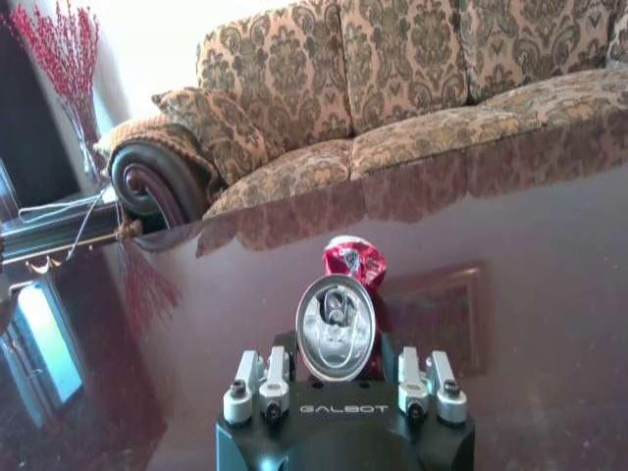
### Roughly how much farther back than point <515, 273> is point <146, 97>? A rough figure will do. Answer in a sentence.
The distance from the camera to point <146, 97> exceeds that to point <515, 273> by 1.7 metres.

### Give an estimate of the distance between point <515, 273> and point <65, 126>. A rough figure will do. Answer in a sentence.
Point <515, 273> and point <65, 126> sit about 2.6 metres from each other.

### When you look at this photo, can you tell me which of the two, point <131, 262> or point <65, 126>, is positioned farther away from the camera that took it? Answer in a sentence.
Between point <131, 262> and point <65, 126>, the more distant from the lens is point <65, 126>.

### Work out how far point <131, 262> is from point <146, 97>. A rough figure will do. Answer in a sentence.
The real-world distance between point <131, 262> and point <146, 97> is approximately 1.7 metres.

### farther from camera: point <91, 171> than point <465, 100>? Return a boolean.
true

